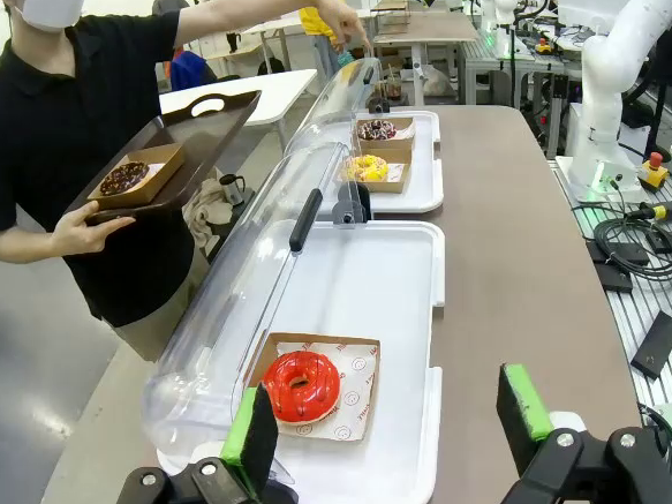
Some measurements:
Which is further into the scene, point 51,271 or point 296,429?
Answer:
Point 51,271
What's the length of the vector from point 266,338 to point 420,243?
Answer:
~28.3 cm
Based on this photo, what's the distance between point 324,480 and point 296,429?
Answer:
~6.8 cm
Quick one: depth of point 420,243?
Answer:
~64.1 cm
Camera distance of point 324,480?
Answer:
~38.1 cm
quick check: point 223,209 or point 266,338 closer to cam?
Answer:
Point 266,338
